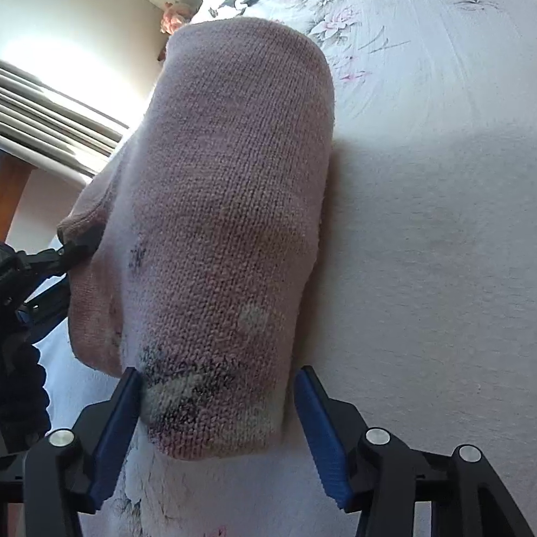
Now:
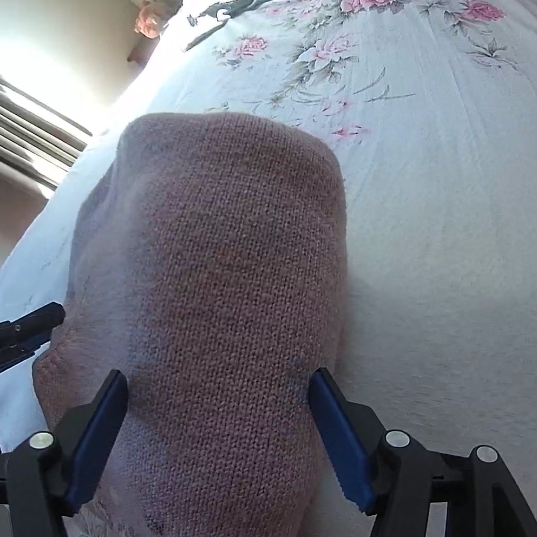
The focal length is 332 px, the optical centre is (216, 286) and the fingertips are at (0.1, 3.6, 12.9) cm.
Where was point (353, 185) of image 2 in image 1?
[354, 109]
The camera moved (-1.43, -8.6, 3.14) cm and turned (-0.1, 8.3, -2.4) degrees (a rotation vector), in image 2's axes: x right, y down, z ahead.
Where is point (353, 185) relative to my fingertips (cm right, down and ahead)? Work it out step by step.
Match in image 1: (354, 109)
Lens distortion: too large to triangulate
Estimated depth ≈ 25.4 cm
Right of the camera ≈ 11.6 cm
Down from the camera ≈ -8.5 cm
Offset = (right, down, depth) − fingertips = (11.6, -8.5, 25.4) − (0.1, 3.6, 12.9) = (11.5, -12.1, 12.5) cm
If I closed now, would that point be between the fingertips? no
